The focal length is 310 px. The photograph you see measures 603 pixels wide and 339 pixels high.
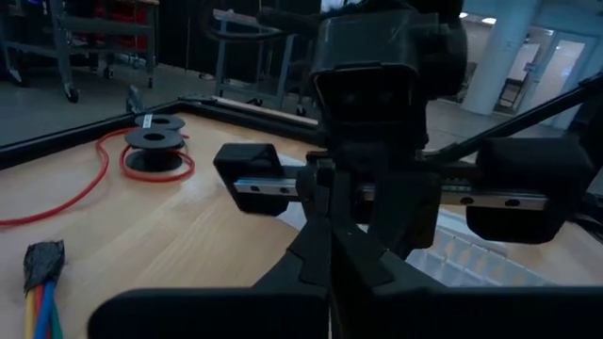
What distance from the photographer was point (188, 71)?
12.726ft

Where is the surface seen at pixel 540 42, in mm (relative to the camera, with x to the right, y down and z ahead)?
(3383, -1851, 4316)

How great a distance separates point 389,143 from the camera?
170 millimetres

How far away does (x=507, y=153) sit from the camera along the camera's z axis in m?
0.155

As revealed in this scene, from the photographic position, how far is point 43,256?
204 millimetres

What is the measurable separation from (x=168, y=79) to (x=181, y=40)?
529 mm

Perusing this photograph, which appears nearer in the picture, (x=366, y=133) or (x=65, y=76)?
(x=366, y=133)

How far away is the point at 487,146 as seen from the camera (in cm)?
16.1

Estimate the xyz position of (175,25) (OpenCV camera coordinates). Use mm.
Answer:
(-1550, -1775, 3673)

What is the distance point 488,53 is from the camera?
443.0cm

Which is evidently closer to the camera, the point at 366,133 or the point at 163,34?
the point at 366,133

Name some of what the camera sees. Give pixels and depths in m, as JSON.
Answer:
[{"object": "black round spool", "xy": [151, 150], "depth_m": 0.359}]

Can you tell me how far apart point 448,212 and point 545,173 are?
0.286m

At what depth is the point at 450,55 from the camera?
13.6 centimetres

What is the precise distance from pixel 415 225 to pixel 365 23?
100mm

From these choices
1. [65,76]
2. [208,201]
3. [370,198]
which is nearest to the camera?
[370,198]

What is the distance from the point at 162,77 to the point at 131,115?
3.617m

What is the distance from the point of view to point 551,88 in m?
4.439
